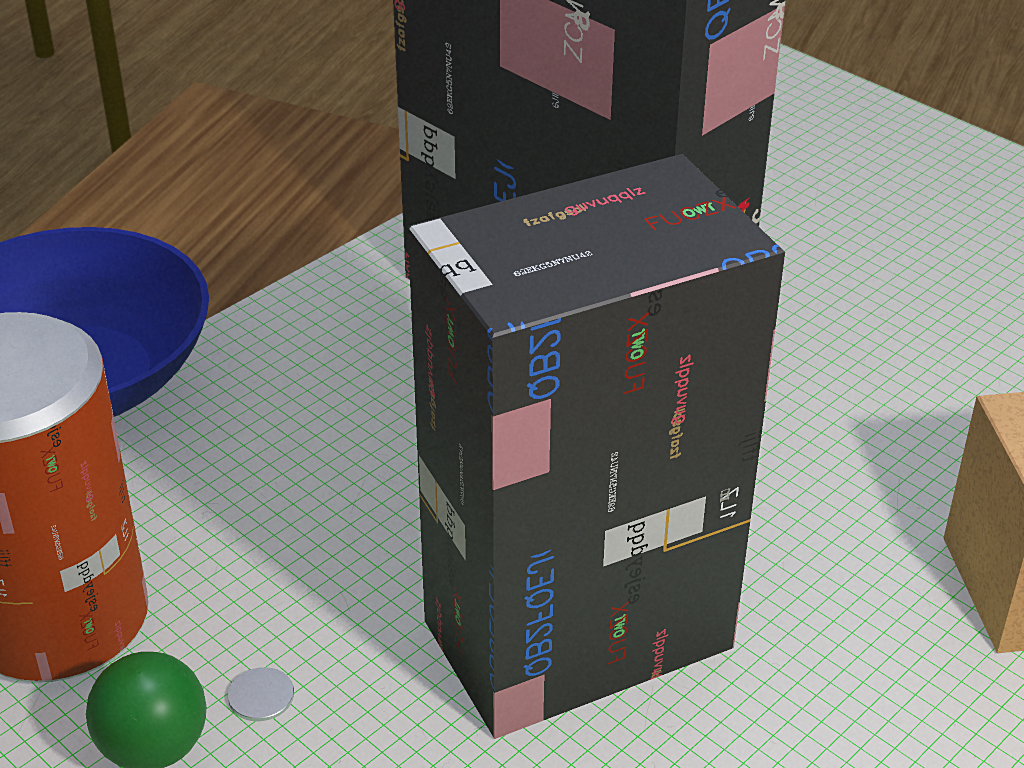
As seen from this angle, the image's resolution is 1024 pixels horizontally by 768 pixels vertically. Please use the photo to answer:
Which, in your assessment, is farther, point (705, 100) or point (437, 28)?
point (437, 28)

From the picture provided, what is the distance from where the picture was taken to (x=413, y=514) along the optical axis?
0.674 meters

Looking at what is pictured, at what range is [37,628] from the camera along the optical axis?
584 mm

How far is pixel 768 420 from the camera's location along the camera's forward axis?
28.32 inches

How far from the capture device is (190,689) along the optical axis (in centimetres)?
56.4

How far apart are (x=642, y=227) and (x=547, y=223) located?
1.14 inches

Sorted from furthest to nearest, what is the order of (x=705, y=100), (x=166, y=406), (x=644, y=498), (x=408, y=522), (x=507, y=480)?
(x=166, y=406), (x=408, y=522), (x=705, y=100), (x=644, y=498), (x=507, y=480)

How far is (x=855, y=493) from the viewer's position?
2.247 ft

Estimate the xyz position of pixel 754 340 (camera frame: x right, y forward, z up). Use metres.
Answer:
(0.075, 0.525, 0.013)

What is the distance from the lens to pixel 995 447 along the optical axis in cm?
60.4

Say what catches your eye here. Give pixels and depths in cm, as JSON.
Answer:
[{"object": "bowl", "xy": [112, 300], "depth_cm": 76.3}, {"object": "ball", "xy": [146, 710], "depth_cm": 55.3}]

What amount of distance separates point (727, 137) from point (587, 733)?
9.11 inches

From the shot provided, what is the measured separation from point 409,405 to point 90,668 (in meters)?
0.186

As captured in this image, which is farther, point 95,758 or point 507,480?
point 95,758

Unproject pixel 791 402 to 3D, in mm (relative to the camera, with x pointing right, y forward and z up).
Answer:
(120, 728, -8)

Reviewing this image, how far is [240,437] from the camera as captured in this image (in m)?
0.710

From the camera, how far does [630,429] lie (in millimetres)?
523

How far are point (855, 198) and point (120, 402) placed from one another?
1.259 feet
